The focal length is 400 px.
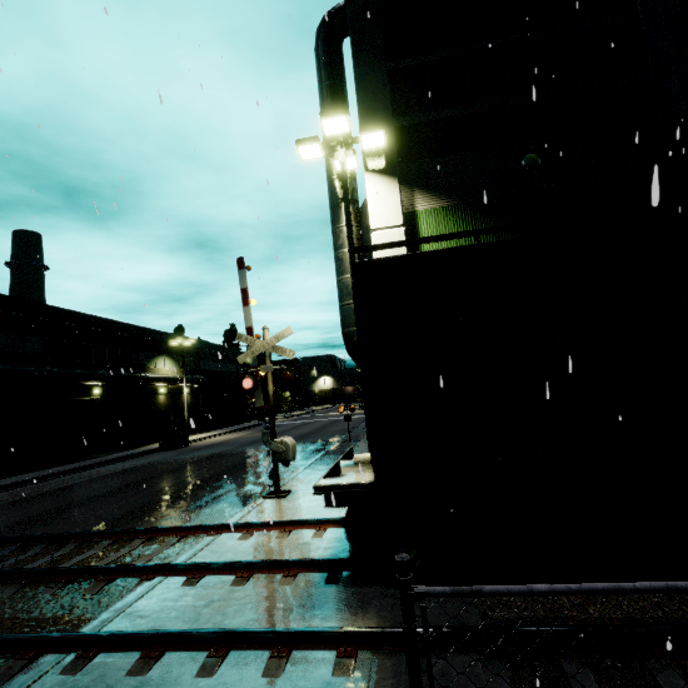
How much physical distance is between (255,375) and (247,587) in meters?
6.77

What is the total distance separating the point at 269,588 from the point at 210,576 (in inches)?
52.0

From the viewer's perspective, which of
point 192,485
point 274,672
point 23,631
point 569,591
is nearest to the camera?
point 569,591

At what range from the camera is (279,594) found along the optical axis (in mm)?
5888

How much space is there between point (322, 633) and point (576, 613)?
3161 millimetres

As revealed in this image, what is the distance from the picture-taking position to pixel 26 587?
7245mm

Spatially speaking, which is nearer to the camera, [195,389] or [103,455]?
[103,455]

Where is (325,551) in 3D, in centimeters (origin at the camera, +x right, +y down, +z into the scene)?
(-34, 384, 738)

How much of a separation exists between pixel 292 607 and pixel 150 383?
115ft

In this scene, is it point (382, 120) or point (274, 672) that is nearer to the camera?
point (274, 672)

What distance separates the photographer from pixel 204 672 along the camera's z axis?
430cm

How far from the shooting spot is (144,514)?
12.4 metres

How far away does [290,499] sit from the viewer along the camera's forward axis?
450 inches

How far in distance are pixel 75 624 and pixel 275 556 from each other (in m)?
3.08

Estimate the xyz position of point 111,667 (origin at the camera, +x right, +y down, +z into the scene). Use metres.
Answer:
(-2.66, 3.71, 4.56)

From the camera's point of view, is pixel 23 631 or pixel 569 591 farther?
pixel 23 631

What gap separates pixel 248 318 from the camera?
41.8 feet

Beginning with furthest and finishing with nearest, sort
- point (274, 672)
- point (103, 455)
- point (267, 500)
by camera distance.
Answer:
point (103, 455)
point (267, 500)
point (274, 672)

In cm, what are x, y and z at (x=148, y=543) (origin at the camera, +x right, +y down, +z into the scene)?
(-442, 450, 900)

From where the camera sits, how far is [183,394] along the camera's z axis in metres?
43.7

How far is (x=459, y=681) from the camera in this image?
3.82 m

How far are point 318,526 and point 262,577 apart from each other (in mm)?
2166

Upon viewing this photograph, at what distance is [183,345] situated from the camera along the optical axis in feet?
134
